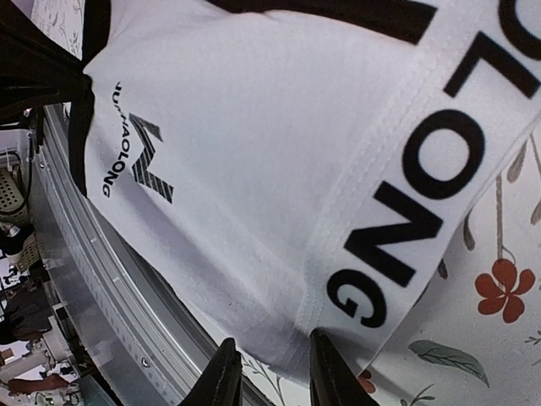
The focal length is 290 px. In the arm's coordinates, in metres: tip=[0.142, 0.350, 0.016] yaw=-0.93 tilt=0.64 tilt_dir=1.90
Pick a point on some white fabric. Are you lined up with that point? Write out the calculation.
White fabric: pixel (286, 113)
Spot straight below the gripper: (287, 337)
Error right in the image ~ 0.004 m
Error up in the image ~ 0.078 m
Image right, in the arm's axes = (cos(yaw), sin(yaw)) = (cos(-0.93), sin(-0.93)) = (0.598, -0.802)
Image up, in the arm's axes = (-sin(yaw), cos(yaw)) = (0.802, 0.598)
Move = error right * image right + error up * image up = 0.004 * (0.598, -0.802) + 0.078 * (0.802, 0.598) = (0.065, 0.043) m
Target = tip + move = (0.142, 0.350) + (0.065, 0.043) = (0.207, 0.393) m
Length of the move = sqrt(0.065**2 + 0.043**2) = 0.078 m
Lined up (within 0.02 m)? 0.078 >= 0.02, so no
